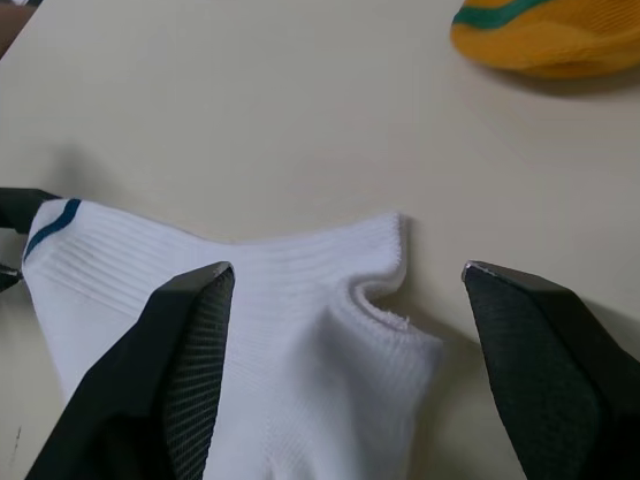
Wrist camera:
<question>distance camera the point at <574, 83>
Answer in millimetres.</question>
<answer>Roughly 115 millimetres</answer>
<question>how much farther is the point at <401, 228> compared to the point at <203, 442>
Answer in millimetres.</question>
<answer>Roughly 49 millimetres</answer>
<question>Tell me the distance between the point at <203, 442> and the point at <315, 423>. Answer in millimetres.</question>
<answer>Roughly 42 millimetres</answer>
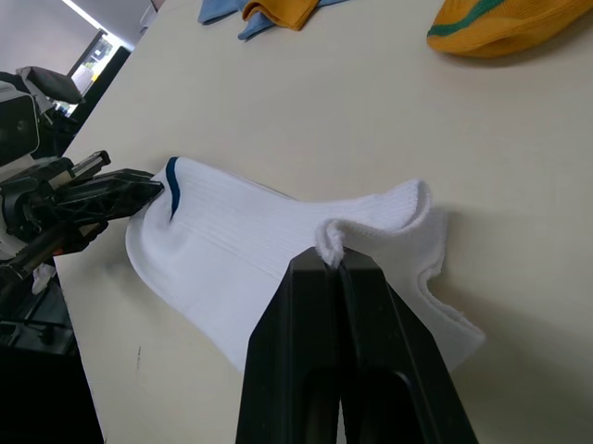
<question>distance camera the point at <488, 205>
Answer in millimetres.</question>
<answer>Roughly 122 millimetres</answer>
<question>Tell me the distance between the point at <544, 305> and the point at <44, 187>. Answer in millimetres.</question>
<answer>Roughly 279 millimetres</answer>
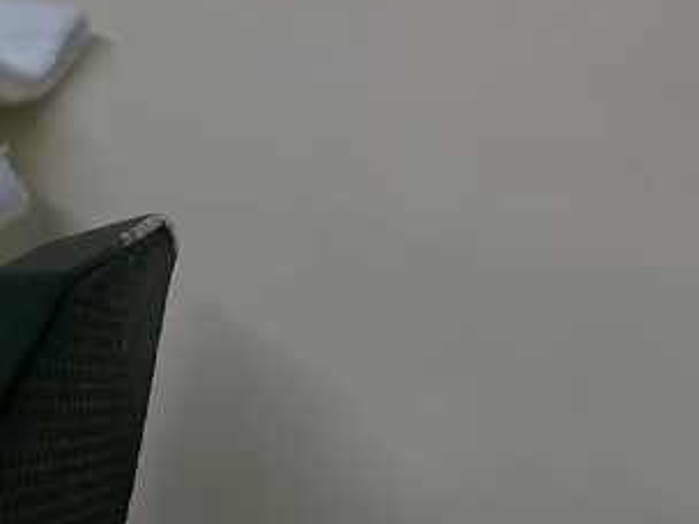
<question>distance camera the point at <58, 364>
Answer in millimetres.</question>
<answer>Roughly 72 millimetres</answer>
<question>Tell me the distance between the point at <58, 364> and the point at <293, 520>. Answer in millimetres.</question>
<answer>Roughly 43 millimetres</answer>
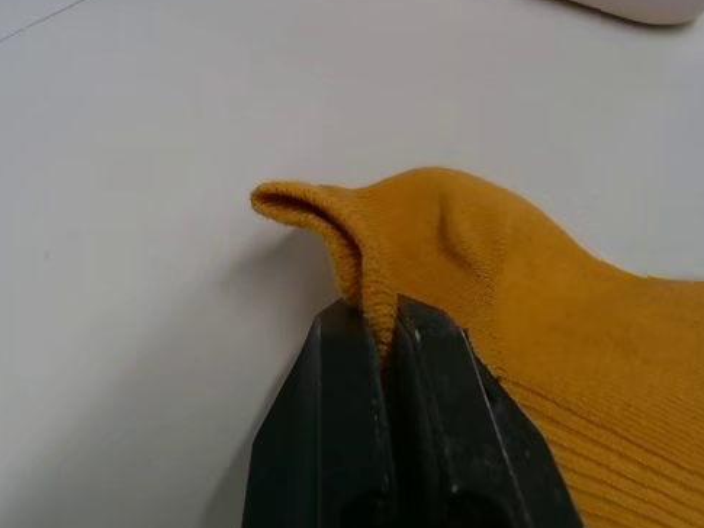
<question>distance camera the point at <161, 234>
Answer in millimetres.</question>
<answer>Roughly 119 millimetres</answer>
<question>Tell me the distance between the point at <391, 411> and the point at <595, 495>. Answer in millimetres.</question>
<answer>Roughly 35 millimetres</answer>
